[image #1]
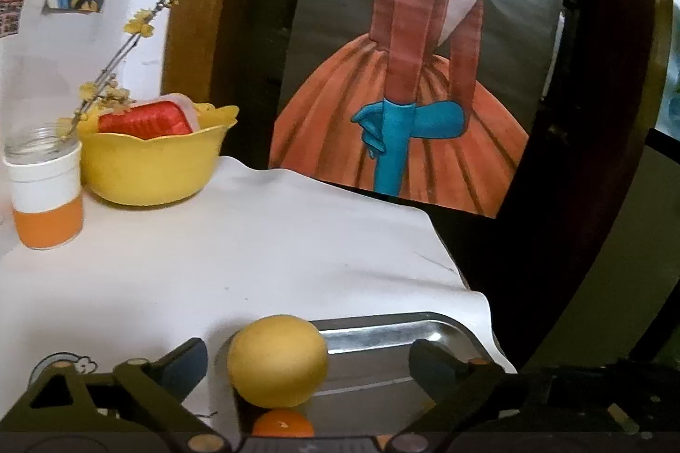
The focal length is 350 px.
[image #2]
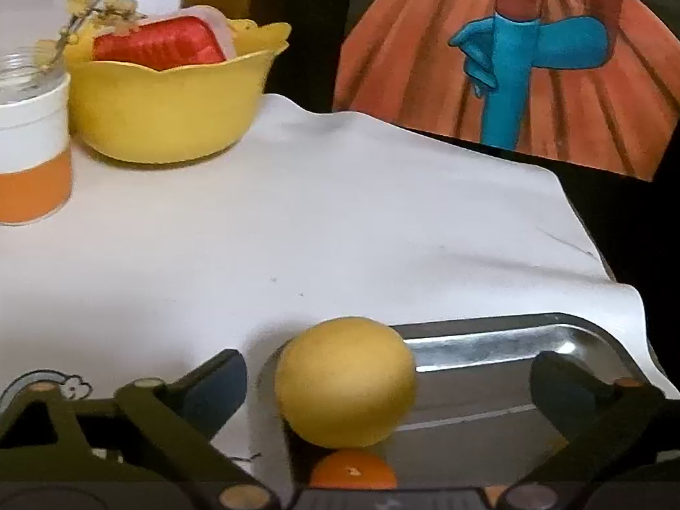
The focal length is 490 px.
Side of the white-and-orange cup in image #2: left.
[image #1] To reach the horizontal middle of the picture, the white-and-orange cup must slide right.
